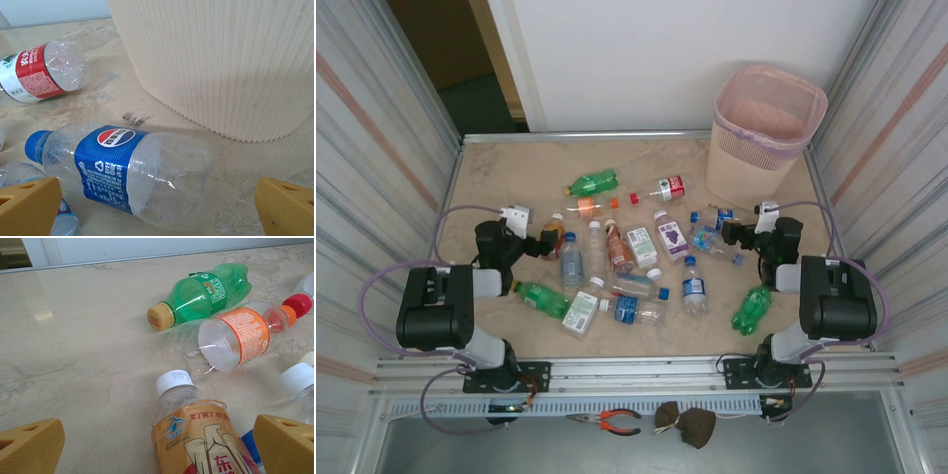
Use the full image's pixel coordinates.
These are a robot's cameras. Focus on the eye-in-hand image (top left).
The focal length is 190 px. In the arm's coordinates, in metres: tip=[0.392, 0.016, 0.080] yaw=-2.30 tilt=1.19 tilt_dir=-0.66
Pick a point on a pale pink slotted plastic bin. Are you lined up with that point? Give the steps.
Pale pink slotted plastic bin: pixel (220, 64)
Going straight down, the gripper lands at: (165, 205)
Gap right in the image ~ 0.042 m
Gap up in the image ~ 0.067 m
Image right, in the arm's axes = (cos(yaw), sin(yaw)) = (cos(-2.30), sin(-2.30)) = (-0.666, -0.746)
Image up, in the arm's axes = (-sin(yaw), cos(yaw)) = (0.746, -0.666)
Move = gap right * image right + gap up * image up = 0.042 * (-0.666, -0.746) + 0.067 * (0.746, -0.666) = (0.022, -0.076) m
New position = tip + move = (0.392, 0.016) + (0.022, -0.076) = (0.414, -0.060) m
Distance to move = sqrt(0.022**2 + (-0.076)**2) = 0.079 m
Lined up (within 0.02 m)? 0.079 >= 0.02, so no
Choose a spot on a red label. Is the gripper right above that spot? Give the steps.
Red label: pixel (44, 71)
Going straight down, the gripper lands at: (165, 205)
Gap right in the image ~ -0.128 m
Gap up in the image ~ 0.138 m
Image right, in the arm's axes = (cos(yaw), sin(yaw)) = (cos(-2.30), sin(-2.30)) = (-0.666, -0.746)
Image up, in the arm's axes = (-sin(yaw), cos(yaw)) = (0.746, -0.666)
Move = gap right * image right + gap up * image up = -0.128 * (-0.666, -0.746) + 0.138 * (0.746, -0.666) = (0.188, 0.004) m
New position = tip + move = (0.392, 0.016) + (0.188, 0.004) = (0.580, 0.020) m
Distance to move = sqrt(0.188**2 + 0.004**2) = 0.188 m
Lined up (within 0.02 m)? 0.188 >= 0.02, so no
